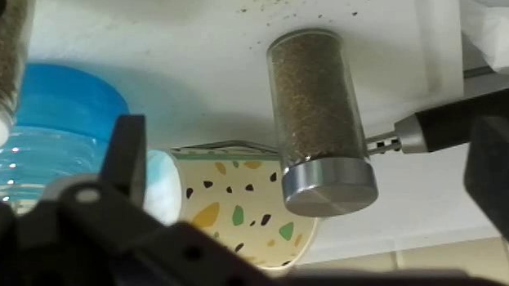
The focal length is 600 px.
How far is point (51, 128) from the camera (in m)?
0.307
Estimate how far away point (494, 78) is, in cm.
41.1
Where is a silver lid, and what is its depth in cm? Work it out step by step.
Location: (327, 184)
Edge pixels: (284, 193), (375, 180)
Size in the image = √((375 − 284)² + (193 − 180)²) = 92 px
True size ≈ 4.2 cm
Distance from the camera = focal length × true size ÷ size in the image = 600 × 4.2 ÷ 92 = 27.4 cm
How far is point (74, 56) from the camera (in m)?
0.333
